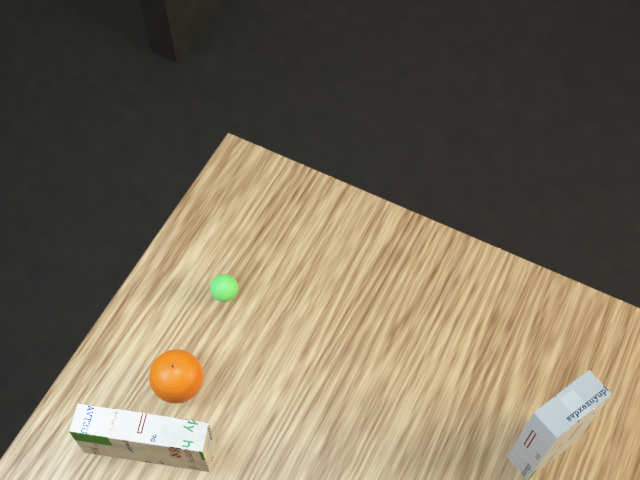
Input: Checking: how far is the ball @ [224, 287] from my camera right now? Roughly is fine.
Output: Around 4 feet.
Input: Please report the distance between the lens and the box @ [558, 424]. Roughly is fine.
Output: 3 feet.
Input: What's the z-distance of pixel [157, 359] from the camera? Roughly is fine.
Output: Approximately 4 feet.
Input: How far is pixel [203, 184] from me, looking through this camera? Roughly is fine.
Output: Close to 5 feet.
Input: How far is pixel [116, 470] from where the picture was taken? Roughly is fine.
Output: Depth: 4 feet.
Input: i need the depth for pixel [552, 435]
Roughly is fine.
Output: Its depth is about 3 feet.
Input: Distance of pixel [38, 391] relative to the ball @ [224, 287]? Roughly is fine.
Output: The distance is about 4 feet.
